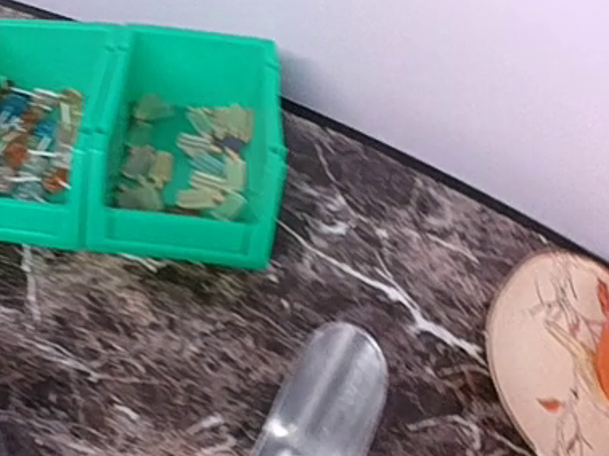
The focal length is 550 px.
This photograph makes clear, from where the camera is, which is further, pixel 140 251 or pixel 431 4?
pixel 431 4

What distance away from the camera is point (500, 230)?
0.474 m

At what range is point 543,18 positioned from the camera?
380 mm

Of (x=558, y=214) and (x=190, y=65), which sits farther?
(x=558, y=214)

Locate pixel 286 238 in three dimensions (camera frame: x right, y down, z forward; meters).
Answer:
(-0.013, 0.008, 0.413)

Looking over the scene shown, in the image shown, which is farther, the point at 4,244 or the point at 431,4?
the point at 431,4

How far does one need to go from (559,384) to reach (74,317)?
358mm

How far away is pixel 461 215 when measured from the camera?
0.473 metres

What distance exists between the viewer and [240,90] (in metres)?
0.451

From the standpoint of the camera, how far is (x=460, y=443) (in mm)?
350

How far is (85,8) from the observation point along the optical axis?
20.71 inches

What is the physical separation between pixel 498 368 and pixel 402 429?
0.083 meters

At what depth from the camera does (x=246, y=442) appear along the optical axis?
31.8cm

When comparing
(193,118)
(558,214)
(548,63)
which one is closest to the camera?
(548,63)

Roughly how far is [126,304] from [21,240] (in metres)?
0.083

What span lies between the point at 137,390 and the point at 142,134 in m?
0.216

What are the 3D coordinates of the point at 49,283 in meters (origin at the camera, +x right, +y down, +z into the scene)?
(-0.173, 0.037, 0.344)

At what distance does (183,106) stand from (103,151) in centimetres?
15.2

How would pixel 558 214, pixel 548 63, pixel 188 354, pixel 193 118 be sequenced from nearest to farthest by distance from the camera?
pixel 188 354, pixel 548 63, pixel 193 118, pixel 558 214

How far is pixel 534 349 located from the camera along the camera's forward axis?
1.301ft

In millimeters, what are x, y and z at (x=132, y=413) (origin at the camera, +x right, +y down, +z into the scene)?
(-102, 113, 310)

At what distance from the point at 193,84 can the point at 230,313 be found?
20.0 cm

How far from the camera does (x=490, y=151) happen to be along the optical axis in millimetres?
488
